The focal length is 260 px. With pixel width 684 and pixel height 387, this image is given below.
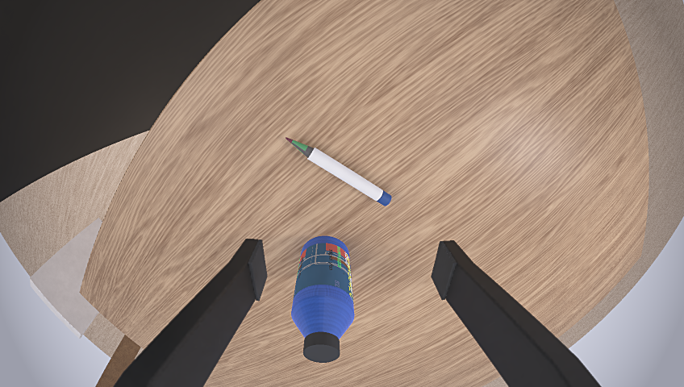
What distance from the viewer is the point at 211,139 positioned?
25.1 cm

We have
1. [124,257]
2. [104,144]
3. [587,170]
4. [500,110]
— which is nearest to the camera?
[500,110]

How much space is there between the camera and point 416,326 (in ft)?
1.236

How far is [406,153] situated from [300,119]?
11.2 cm

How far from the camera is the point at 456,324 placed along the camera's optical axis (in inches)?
15.11

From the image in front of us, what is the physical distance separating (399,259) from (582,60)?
37.4 cm

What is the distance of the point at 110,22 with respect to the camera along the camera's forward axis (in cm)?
30.2

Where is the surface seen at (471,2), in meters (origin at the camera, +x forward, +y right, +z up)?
(0.199, 0.134, 0.197)

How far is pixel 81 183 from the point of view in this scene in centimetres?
120.4

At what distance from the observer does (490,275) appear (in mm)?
341

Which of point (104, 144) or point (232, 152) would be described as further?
point (104, 144)

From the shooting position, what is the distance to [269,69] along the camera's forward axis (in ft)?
0.744

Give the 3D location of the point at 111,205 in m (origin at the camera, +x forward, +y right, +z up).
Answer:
(0.278, -0.333, -0.018)

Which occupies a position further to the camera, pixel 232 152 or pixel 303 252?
pixel 303 252

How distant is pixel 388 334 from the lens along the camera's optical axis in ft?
1.255

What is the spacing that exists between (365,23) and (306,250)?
243 mm

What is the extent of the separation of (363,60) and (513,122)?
18.3 centimetres
